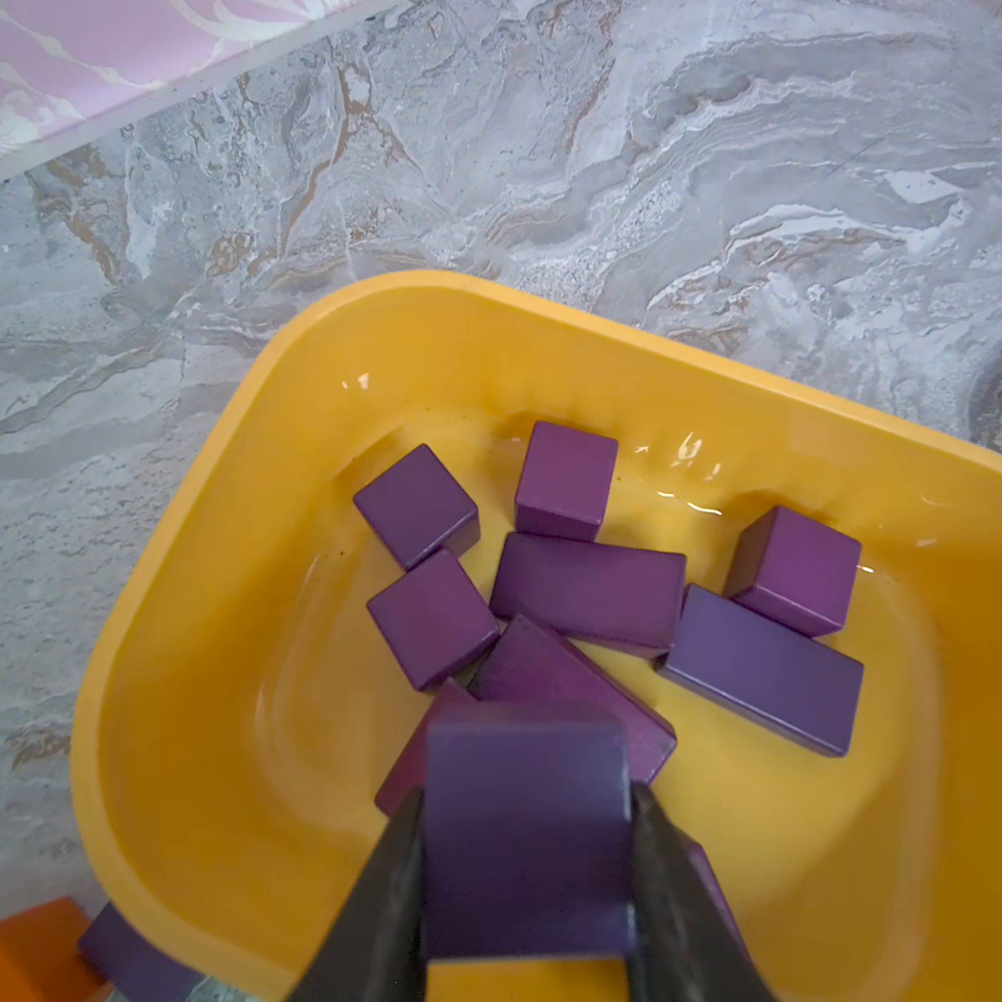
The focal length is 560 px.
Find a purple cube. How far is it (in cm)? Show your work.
Position in the image: (527, 802)
Opposite edges: (423, 831), (630, 829)
Apparent size = √((630 - 423)² + (831 - 829)²) = 207 px
Physical size ≈ 3.0 cm
Depth = focal length × physical size / apparent size = 560 × 3.0 / 207 = 8.1 cm
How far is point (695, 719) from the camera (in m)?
0.188
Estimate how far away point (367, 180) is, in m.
0.261
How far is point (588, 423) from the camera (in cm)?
19.9
